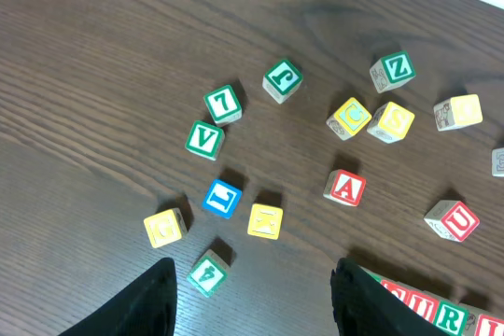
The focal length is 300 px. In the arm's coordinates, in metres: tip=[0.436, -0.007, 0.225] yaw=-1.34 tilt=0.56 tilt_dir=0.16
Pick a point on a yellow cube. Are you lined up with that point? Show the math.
Yellow cube: pixel (265, 215)
Going straight down, the gripper lands at: (241, 222)
Offset right in the picture ≈ 0.023 m
Offset up in the picture ≈ 0.010 m
Picture right, in the arm's axes = (cos(yaw), sin(yaw)) = (cos(-1.34), sin(-1.34)) = (0.229, -0.973)
Picture up, in the arm's axes = (-sin(yaw), cos(yaw)) = (0.973, 0.229)
Move = offset right × picture right + offset up × picture up = 0.023 × (0.229, -0.973) + 0.010 × (0.973, 0.229) = (0.015, -0.020) m
Target = tip + move = (0.436, -0.007) + (0.015, -0.020) = (0.451, -0.027) m
Length of the move = √(0.015² + (-0.020)²) = 0.025 m
Lined up (within 0.02 m)? 0.025 ≥ 0.02, so no
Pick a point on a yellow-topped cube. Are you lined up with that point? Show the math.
Yellow-topped cube: pixel (350, 118)
Going straight down, the gripper lands at: (241, 222)
Offset right in the picture ≈ 0.108 m
Offset up in the picture ≈ 0.108 m
Picture right, in the arm's axes = (cos(yaw), sin(yaw)) = (cos(-1.34), sin(-1.34)) = (0.229, -0.973)
Picture up, in the arm's axes = (-sin(yaw), cos(yaw)) = (0.973, 0.229)
Move = offset right × picture right + offset up × picture up = 0.108 × (0.229, -0.973) + 0.108 × (0.973, 0.229) = (0.130, -0.080) m
Target = tip + move = (0.436, -0.007) + (0.130, -0.080) = (0.566, -0.087) m
Length of the move = √(0.130² + (-0.080)²) = 0.153 m
Lined up (within 0.02 m)? 0.153 ≥ 0.02, so no
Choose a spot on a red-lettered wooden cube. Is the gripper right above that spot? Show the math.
Red-lettered wooden cube: pixel (344, 188)
Going straight down, the gripper lands at: (241, 222)
Offset right in the picture ≈ 0.101 m
Offset up in the picture ≈ 0.038 m
Picture right, in the arm's axes = (cos(yaw), sin(yaw)) = (cos(-1.34), sin(-1.34)) = (0.229, -0.973)
Picture up, in the arm's axes = (-sin(yaw), cos(yaw)) = (0.973, 0.229)
Move = offset right × picture right + offset up × picture up = 0.101 × (0.229, -0.973) + 0.038 × (0.973, 0.229) = (0.060, -0.090) m
Target = tip + move = (0.436, -0.007) + (0.060, -0.090) = (0.496, -0.097) m
Length of the move = √(0.060² + (-0.090)²) = 0.108 m
Lined up (within 0.02 m)? 0.108 ≥ 0.02, so no
